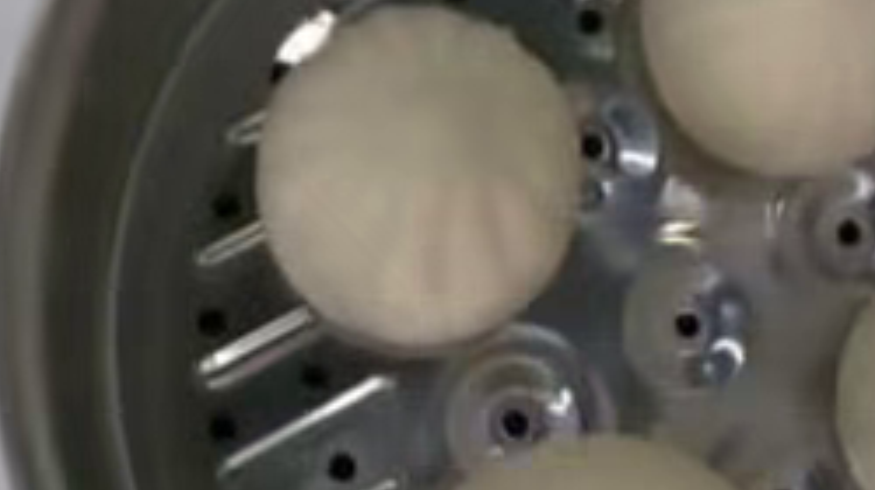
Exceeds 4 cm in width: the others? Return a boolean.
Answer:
True
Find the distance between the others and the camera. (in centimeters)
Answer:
24.8 cm.
